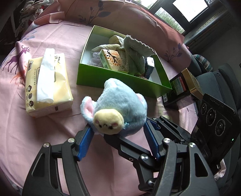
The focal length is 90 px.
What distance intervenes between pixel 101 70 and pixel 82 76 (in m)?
0.044

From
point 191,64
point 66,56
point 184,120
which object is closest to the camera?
point 66,56

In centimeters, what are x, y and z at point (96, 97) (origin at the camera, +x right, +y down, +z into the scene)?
(-5.6, -0.3, 20.8)

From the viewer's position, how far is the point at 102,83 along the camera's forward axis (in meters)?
0.204

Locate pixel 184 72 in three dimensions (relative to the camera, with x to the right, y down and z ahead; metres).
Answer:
(0.217, -0.088, 0.251)

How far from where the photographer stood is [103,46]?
0.740 feet

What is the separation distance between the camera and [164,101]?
0.322 metres

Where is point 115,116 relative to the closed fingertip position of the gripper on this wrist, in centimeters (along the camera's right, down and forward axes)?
(-0.5, -1.8, -4.8)

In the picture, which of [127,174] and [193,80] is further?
[193,80]

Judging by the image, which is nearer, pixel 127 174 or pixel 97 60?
pixel 127 174

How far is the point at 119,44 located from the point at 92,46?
0.104 meters

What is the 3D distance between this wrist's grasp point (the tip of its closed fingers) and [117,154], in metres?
0.089

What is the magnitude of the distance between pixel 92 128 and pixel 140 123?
5.5cm

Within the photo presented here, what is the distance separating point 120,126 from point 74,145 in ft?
0.156

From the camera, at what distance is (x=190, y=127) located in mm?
382

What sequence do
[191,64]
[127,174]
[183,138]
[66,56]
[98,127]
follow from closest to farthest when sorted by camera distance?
[98,127]
[183,138]
[127,174]
[66,56]
[191,64]

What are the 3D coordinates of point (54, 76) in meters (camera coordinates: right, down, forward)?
(-0.114, -0.037, 0.126)

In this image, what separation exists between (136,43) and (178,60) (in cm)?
58.5

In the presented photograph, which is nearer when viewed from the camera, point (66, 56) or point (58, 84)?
point (58, 84)

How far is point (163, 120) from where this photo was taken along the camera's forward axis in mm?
156

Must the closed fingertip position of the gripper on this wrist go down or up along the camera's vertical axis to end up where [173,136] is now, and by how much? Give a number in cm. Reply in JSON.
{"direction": "down", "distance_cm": 2.4}

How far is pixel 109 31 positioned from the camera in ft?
0.816

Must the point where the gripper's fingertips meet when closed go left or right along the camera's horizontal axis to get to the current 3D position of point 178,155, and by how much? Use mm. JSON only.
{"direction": "right", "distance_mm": 55}

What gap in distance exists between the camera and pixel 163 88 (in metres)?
0.252

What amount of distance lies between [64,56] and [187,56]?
833 mm

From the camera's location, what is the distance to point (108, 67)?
0.636 ft

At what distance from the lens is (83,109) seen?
10.0 centimetres
